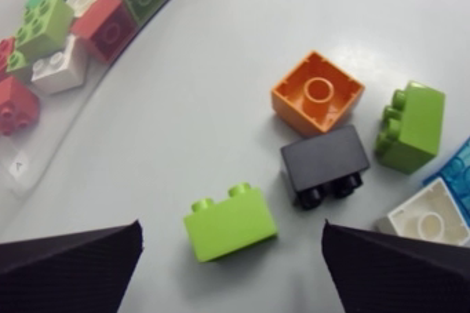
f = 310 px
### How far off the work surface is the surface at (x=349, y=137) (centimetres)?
~3.1 centimeters

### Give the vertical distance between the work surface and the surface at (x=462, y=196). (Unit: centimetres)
~1.9 centimeters

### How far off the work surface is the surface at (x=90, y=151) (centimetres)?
~0.0 centimeters

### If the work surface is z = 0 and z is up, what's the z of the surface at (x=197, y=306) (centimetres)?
~0.0 centimeters

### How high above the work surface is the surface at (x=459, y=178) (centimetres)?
~1.9 centimeters

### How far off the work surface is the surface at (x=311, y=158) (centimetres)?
~3.1 centimeters

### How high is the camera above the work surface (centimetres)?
~14.5 centimeters

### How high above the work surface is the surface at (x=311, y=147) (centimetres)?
~3.1 centimeters

